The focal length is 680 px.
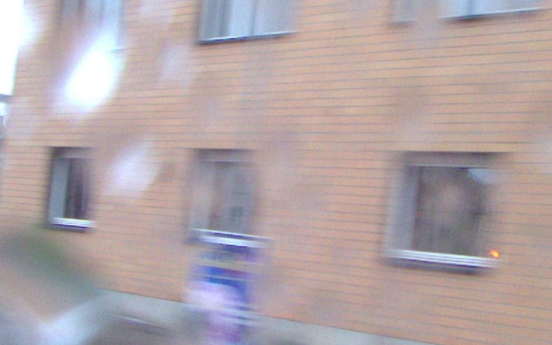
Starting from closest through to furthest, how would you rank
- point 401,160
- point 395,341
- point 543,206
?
point 543,206 < point 395,341 < point 401,160

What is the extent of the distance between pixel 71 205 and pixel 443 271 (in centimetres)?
839

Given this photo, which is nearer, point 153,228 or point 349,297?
point 349,297

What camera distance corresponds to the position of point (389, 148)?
9.89 m

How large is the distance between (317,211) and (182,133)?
3042 millimetres

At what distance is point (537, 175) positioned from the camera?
8.71 m

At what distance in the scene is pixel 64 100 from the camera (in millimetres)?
13914

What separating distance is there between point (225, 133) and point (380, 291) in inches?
148

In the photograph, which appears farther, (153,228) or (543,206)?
(153,228)

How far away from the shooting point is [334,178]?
10.3 metres

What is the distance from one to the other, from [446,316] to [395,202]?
5.81ft

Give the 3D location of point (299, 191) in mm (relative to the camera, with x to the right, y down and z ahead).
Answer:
(357, 290, 10595)

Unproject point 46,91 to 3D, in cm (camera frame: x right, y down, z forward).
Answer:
(-458, -150, 1418)

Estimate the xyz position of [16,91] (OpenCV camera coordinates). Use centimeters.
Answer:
(-537, -157, 1472)

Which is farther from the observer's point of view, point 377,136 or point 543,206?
point 377,136

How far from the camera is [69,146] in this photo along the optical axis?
13.6m

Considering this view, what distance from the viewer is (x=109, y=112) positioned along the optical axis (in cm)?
1308

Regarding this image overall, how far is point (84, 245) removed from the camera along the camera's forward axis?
13.0 metres

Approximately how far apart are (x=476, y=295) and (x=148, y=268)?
229 inches

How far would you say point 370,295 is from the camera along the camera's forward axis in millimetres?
9632

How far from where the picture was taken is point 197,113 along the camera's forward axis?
11915 millimetres

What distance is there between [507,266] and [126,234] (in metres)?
6.77

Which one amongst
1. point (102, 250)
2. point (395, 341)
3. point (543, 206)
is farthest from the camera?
point (102, 250)
